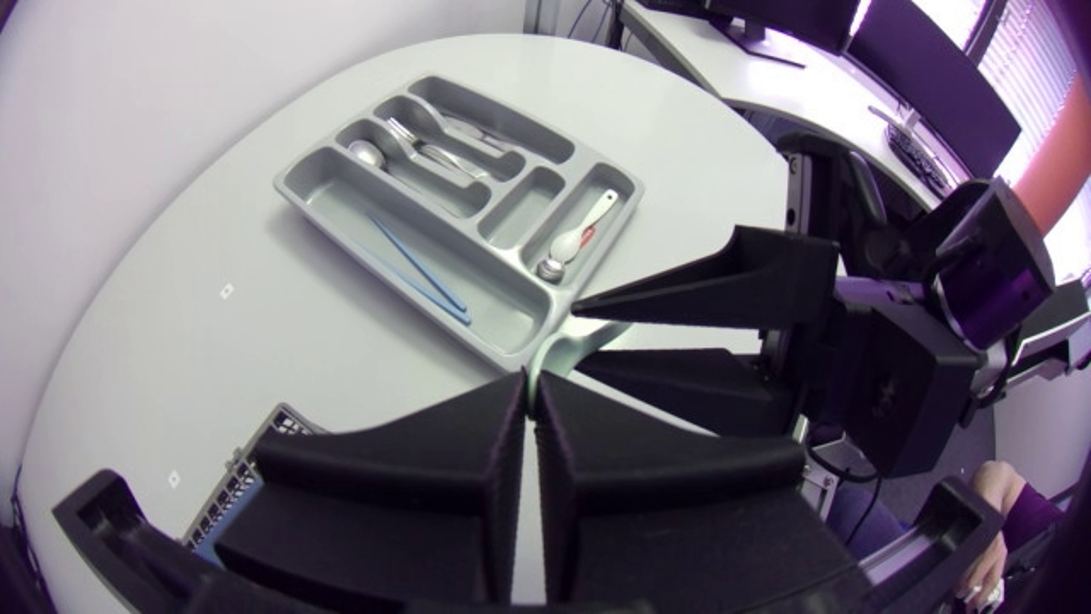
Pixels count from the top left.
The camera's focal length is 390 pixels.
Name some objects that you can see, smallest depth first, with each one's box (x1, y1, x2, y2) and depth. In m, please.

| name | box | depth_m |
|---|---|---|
| gray cutlery tray | [274, 77, 643, 372] | 0.368 |
| blue tweezers | [368, 213, 472, 326] | 0.380 |
| metal spoon | [348, 140, 385, 169] | 0.445 |
| metal fork | [385, 118, 489, 179] | 0.471 |

